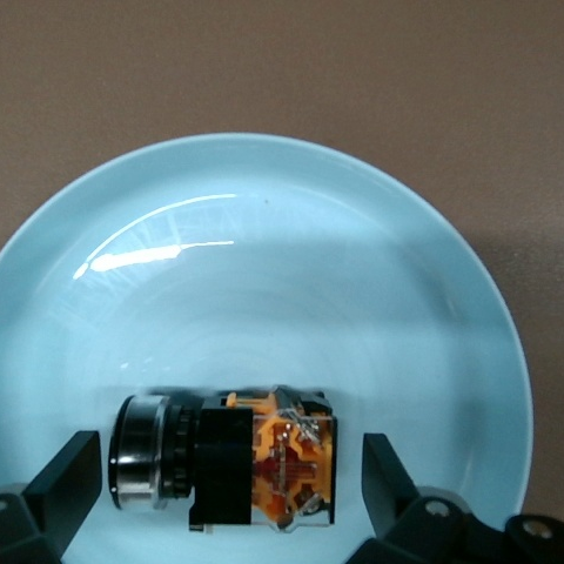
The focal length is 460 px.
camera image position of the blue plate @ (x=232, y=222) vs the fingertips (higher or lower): Higher.
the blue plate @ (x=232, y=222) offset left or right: Right: 0.1 cm.
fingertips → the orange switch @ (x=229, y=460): 3.3 cm.
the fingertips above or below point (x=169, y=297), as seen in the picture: Below.
